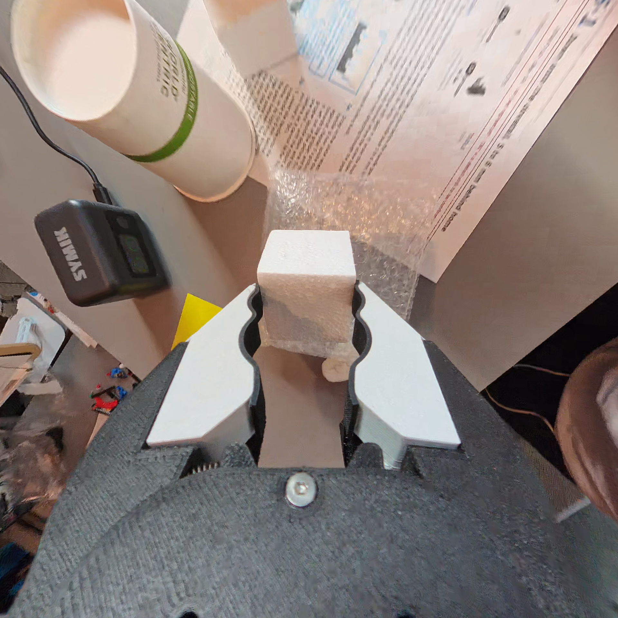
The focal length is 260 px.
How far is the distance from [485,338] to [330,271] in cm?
16.9

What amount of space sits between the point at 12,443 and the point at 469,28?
1.30m

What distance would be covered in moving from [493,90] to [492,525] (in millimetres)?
258

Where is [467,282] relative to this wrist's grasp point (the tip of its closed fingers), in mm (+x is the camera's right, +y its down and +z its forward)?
(130, -7, 58)

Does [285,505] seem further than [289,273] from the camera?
No

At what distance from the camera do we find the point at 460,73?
0.19m

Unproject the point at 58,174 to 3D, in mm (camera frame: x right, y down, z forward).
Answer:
(-236, -126, 243)

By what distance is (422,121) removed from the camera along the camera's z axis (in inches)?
7.65

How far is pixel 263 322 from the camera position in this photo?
20.8 centimetres

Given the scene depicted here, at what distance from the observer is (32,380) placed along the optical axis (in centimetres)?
68.3

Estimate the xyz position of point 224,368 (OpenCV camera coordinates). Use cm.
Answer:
(-2.7, 1.9, 8.2)

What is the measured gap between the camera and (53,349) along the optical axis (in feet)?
2.42

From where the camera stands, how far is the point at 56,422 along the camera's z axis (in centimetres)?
76.8

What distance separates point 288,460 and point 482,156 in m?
0.32

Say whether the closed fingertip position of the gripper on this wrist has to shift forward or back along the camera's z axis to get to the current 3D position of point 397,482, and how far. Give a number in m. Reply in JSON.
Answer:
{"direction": "back", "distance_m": 0.102}

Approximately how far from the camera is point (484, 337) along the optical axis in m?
0.22

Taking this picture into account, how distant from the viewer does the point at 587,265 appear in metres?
0.20

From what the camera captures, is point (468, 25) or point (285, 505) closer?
point (285, 505)

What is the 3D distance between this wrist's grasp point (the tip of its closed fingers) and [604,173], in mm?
227

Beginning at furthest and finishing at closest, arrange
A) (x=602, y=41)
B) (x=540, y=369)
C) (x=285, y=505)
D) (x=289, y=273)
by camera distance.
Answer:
(x=540, y=369) > (x=602, y=41) > (x=289, y=273) > (x=285, y=505)

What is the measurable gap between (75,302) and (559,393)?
58.6cm

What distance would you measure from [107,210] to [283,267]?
170mm

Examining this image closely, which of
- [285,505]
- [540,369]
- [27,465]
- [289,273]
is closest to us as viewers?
[285,505]

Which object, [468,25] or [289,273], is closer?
[289,273]

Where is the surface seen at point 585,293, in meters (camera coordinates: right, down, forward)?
(0.212, -0.012, 0.199)

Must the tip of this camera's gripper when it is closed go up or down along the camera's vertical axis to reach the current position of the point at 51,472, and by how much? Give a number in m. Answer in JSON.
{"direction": "down", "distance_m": 0.514}

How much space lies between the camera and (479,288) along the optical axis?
0.21 meters
